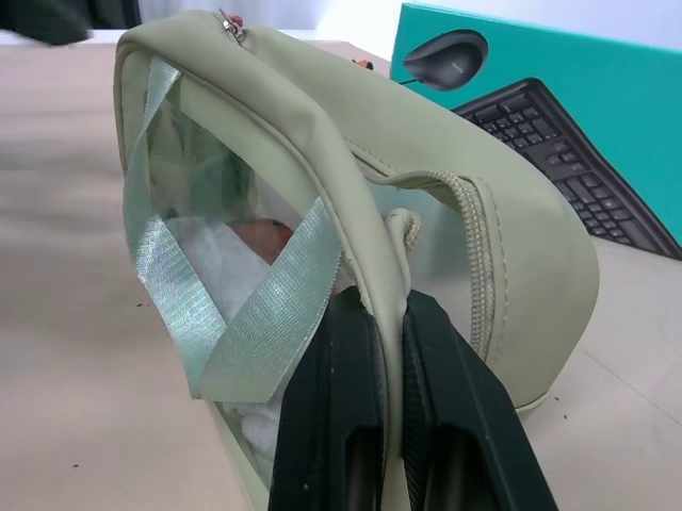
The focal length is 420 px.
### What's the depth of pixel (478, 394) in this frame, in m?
0.063

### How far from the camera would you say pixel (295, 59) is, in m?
0.162

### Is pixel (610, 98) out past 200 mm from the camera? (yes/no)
Yes

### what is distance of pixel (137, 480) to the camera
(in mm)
179

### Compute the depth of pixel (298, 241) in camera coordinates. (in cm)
9.7

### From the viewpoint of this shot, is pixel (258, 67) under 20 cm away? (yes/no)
Yes

